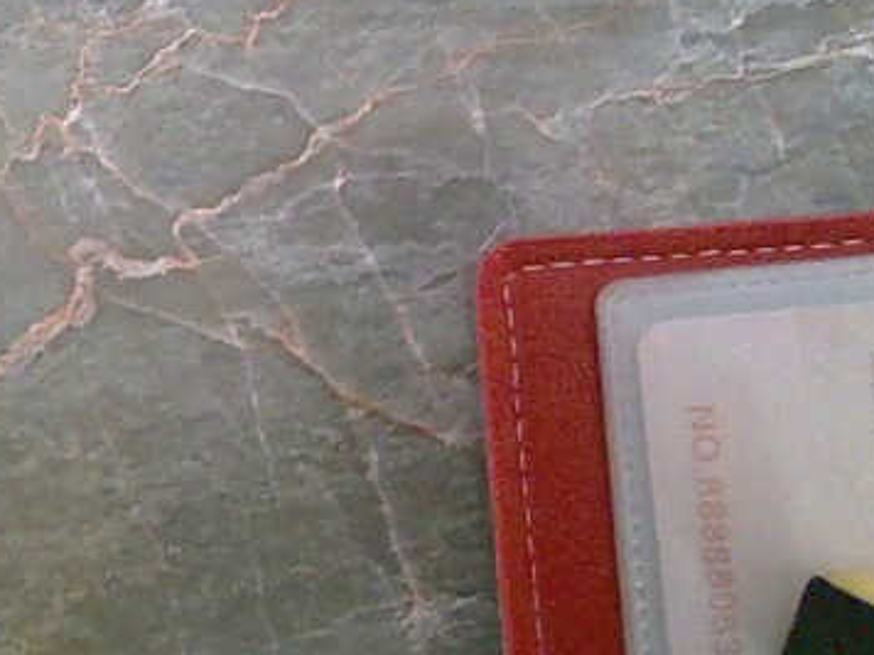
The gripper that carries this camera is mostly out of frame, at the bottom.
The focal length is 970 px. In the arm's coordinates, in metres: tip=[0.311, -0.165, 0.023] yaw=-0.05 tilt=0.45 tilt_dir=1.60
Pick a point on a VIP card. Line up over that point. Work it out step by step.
VIP card: at (811, 462)
Going straight down, the gripper lands at: (325, 580)
Error right in the image ≈ 0.048 m
Error up in the image ≈ 0.014 m
Image right, in the arm's axes = (cos(yaw), sin(yaw)) = (cos(-0.05), sin(-0.05)) = (0.999, -0.050)
Image up, in the arm's axes = (-sin(yaw), cos(yaw)) = (0.050, 0.999)
Move = error right × image right + error up × image up = 0.048 × (0.999, -0.050) + 0.014 × (0.050, 0.999) = (0.049, 0.012) m
Target = tip + move = (0.311, -0.165) + (0.049, 0.012) = (0.360, -0.153) m
Length of the move = √(0.049² + 0.012²) = 0.050 m
Lined up before moving (within 0.02 m)? 0.050 ≥ 0.02, so no
